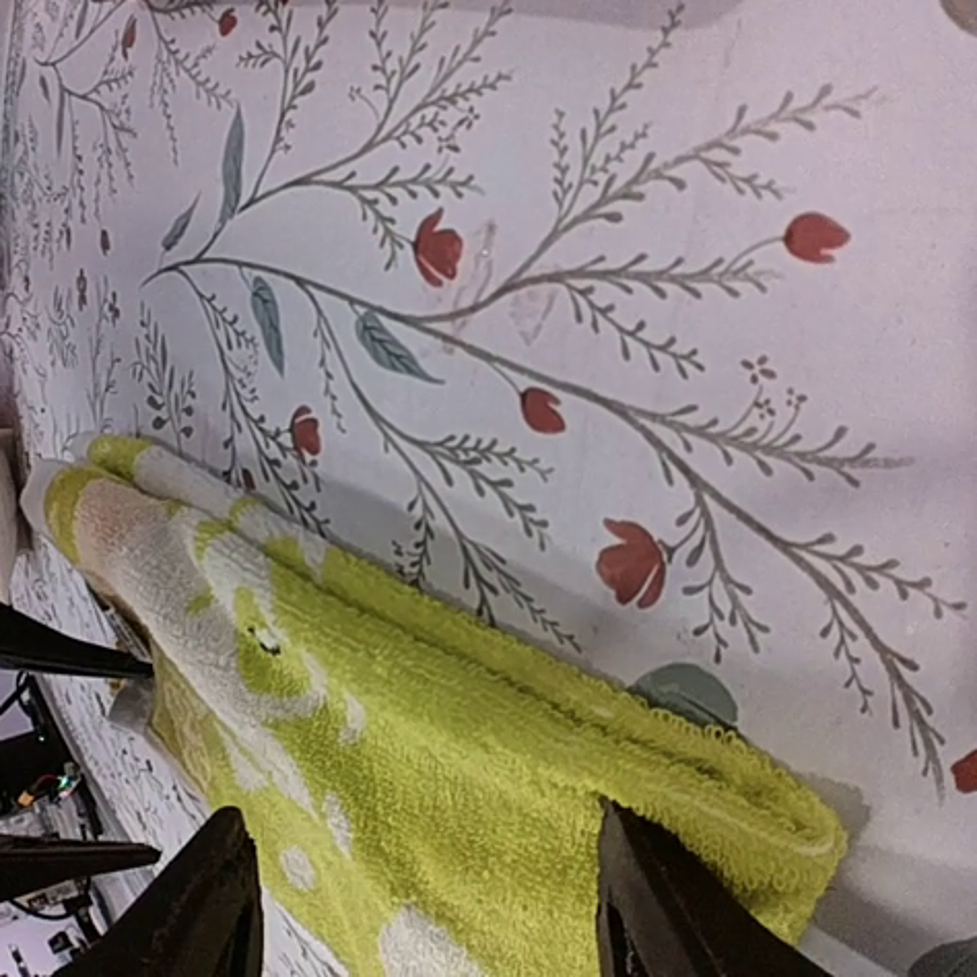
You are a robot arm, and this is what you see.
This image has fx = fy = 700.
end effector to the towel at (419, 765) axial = 0.02 meters
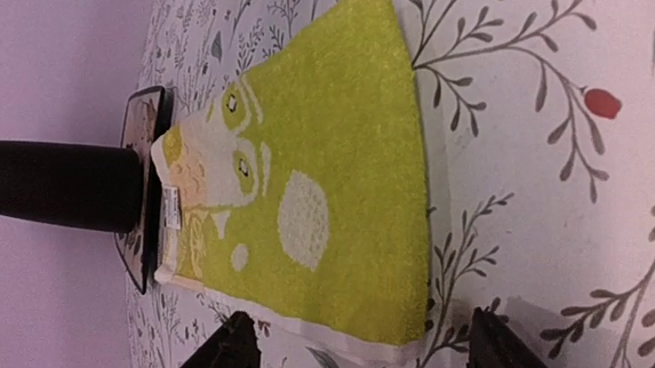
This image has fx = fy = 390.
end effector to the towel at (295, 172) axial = 0.07 meters
